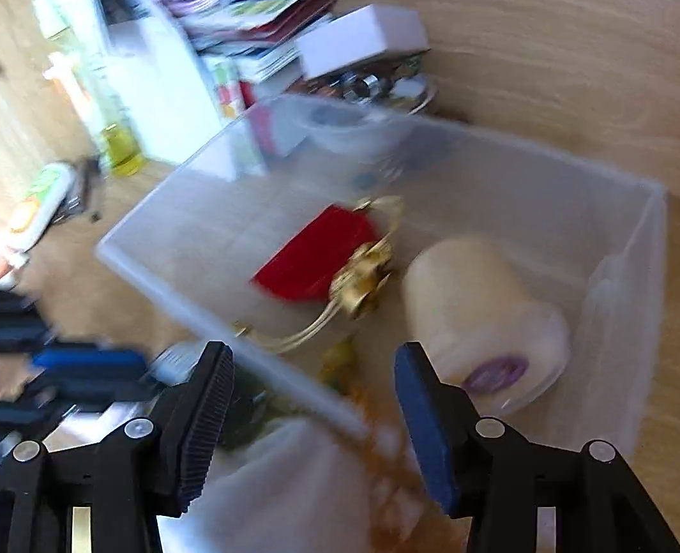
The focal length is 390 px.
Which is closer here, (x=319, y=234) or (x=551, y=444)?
(x=551, y=444)

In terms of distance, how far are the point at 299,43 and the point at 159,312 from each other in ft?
0.716

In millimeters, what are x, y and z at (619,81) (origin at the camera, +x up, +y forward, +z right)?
(133, 203, 202)

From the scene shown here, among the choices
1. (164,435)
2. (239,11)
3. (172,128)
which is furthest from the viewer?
(172,128)

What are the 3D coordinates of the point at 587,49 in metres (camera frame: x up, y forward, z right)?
(0.153, 0.201, 0.176)

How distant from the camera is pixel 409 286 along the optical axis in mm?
171

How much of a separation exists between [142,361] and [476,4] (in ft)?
1.005

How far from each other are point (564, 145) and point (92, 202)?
450 mm

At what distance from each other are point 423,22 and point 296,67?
0.107m

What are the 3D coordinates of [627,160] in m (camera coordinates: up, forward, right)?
(0.087, 0.241, 0.231)

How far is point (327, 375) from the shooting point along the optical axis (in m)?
0.198

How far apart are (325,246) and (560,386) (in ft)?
0.518

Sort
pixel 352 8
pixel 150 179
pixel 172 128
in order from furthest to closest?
pixel 150 179, pixel 172 128, pixel 352 8

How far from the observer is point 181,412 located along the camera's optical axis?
0.271ft

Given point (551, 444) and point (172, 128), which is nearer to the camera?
point (551, 444)

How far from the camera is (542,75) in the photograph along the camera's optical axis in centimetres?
23.8

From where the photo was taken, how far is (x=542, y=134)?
0.898ft

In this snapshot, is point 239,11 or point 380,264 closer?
point 380,264

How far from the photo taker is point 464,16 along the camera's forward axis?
0.235m

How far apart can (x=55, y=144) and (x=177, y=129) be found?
0.187 metres

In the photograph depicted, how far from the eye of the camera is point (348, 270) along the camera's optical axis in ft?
0.672

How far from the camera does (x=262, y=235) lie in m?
0.276

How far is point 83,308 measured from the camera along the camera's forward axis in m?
0.266
